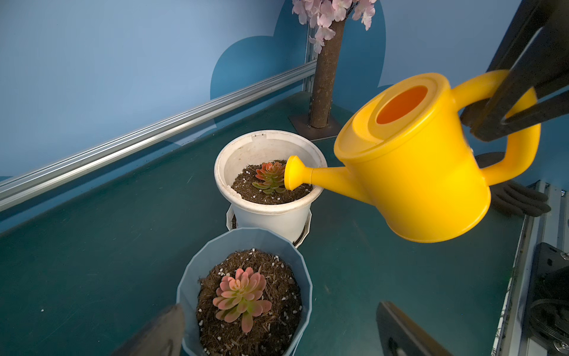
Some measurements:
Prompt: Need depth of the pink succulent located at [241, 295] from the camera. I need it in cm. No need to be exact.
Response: 22 centimeters

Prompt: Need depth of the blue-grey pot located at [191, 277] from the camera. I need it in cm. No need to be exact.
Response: 22 centimeters

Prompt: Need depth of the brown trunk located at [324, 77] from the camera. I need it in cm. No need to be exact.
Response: 51 centimeters

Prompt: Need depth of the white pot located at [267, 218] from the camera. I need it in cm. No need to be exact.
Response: 26 centimeters

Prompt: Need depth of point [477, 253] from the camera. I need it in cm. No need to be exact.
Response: 37 centimeters

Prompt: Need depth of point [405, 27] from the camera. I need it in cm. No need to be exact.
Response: 50 centimeters

